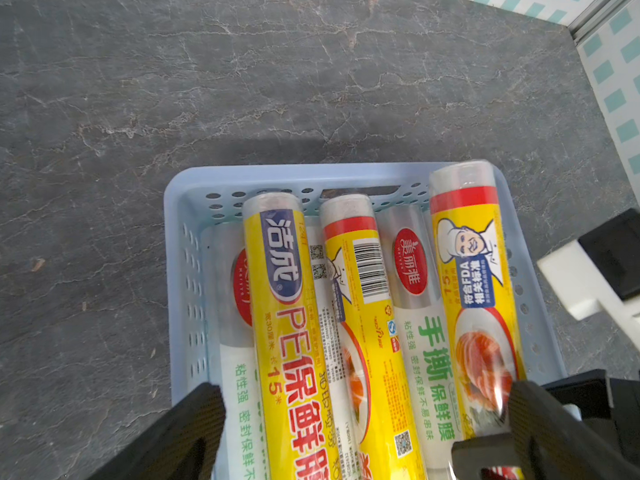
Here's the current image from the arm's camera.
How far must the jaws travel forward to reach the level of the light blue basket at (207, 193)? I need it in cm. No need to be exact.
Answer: 11
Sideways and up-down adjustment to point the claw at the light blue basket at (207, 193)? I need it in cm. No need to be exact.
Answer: left 9; up 3
